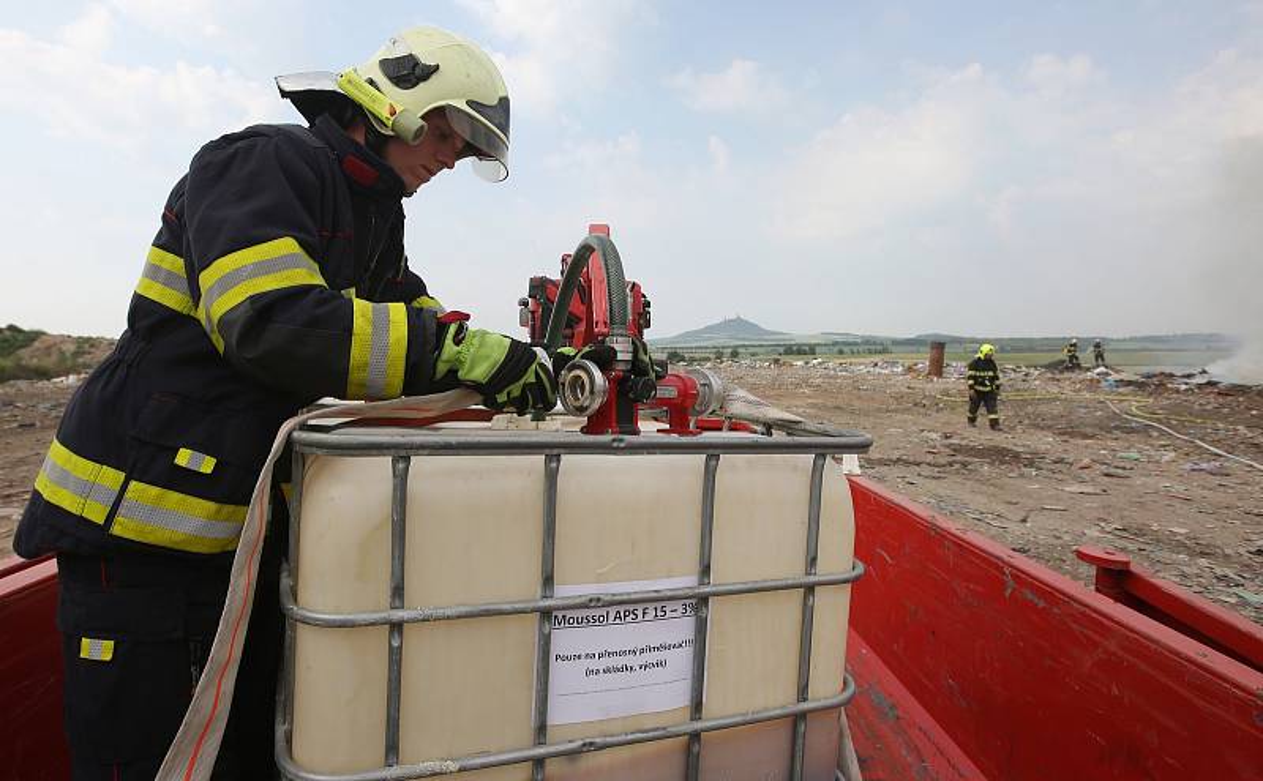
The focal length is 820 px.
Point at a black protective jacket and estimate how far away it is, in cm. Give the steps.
Position in the image: (236, 343)
Endpoints: (74, 551), (378, 160)
Apparent span = √((378 − 74)² + (551 − 160)²) = 495 px
Real span ≈ 69.6 cm
Distance from the camera = focal length × real span / apparent span = 820 × 69.6 / 495 = 115.3 cm
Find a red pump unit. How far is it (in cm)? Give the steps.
Position in the image: (614, 332)
Endpoints: (562, 256), (671, 433)
Apparent span = √((671 − 562)² + (433 − 256)²) = 208 px
Real span ≈ 36.8 cm
Distance from the camera = focal length × real span / apparent span = 820 × 36.8 / 208 = 145.1 cm
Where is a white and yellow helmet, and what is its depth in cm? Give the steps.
Position in the image: (420, 92)
Endpoints: (278, 76), (507, 111)
Apparent span = √((507 − 278)² + (111 − 76)²) = 232 px
Real span ≈ 38.8 cm
Distance from the camera = focal length × real span / apparent span = 820 × 38.8 / 232 = 137.1 cm
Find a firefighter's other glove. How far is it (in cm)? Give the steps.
Position in the image: (496, 369)
Endpoints: (442, 343), (556, 398)
Apparent span = √((556 − 442)² + (398 − 343)²) = 127 px
Real span ≈ 18.4 cm
Distance from the camera = focal length × real span / apparent span = 820 × 18.4 / 127 = 118.8 cm
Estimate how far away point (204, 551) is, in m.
1.16
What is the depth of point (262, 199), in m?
1.11
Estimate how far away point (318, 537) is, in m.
0.96
